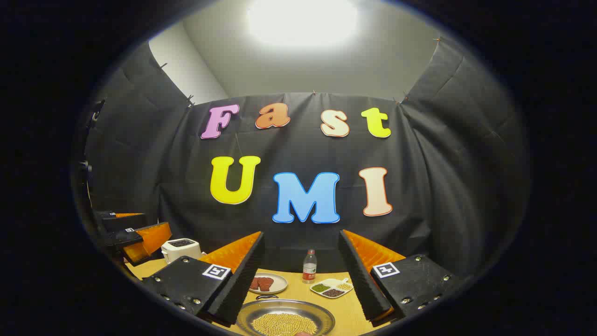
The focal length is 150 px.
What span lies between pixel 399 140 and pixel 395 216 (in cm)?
54.1

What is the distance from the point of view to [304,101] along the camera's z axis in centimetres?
97.6

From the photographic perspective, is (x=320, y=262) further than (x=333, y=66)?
No

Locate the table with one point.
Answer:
[347,305]

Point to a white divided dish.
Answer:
[332, 288]

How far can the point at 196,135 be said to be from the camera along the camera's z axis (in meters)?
0.84

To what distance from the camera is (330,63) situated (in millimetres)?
1691

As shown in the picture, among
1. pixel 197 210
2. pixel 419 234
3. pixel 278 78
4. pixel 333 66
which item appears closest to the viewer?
pixel 419 234

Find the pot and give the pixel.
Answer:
(285,317)

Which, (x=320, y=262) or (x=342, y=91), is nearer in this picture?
(x=320, y=262)

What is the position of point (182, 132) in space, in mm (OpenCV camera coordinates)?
(-848, -319, 801)

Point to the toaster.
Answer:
[181, 249]

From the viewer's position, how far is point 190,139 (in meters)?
0.82

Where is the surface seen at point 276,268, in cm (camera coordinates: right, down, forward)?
(-12.1, 56.9, 61.9)

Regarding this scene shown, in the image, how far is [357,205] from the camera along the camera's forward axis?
69.5 cm

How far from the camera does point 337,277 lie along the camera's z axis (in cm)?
53.8

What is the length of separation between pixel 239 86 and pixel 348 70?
6.595 feet

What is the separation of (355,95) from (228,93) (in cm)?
266.7

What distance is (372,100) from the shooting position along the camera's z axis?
968 mm

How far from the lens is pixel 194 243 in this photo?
50.6cm

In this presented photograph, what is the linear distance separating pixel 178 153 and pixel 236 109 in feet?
1.81
